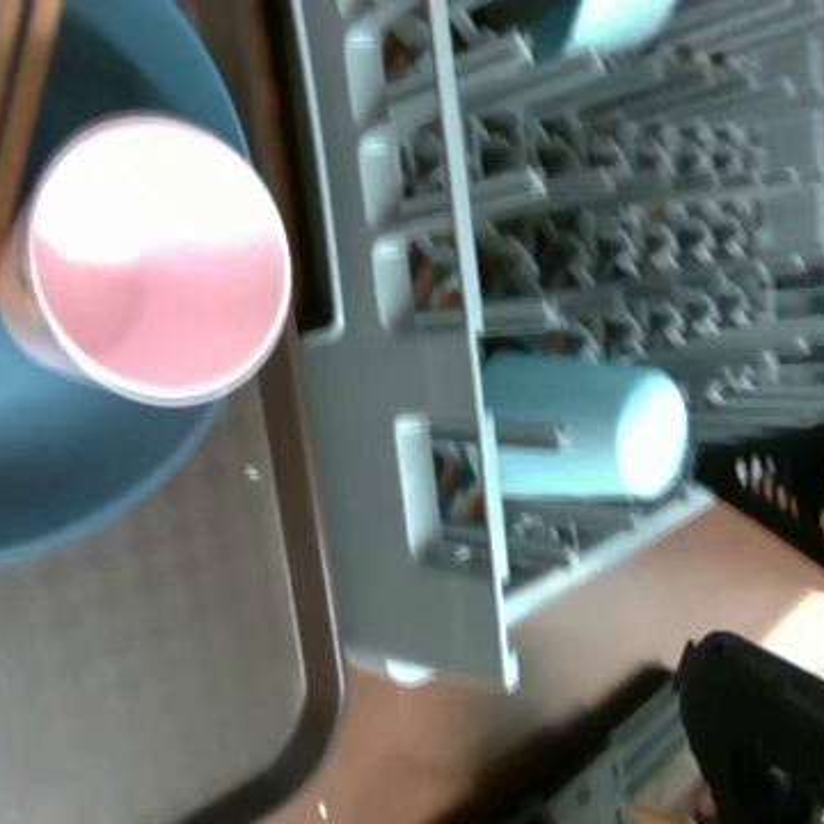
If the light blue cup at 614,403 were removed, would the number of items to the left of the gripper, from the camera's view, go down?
no
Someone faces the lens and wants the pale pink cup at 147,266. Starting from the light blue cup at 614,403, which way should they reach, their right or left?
right
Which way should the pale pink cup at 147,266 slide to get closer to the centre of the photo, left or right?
right
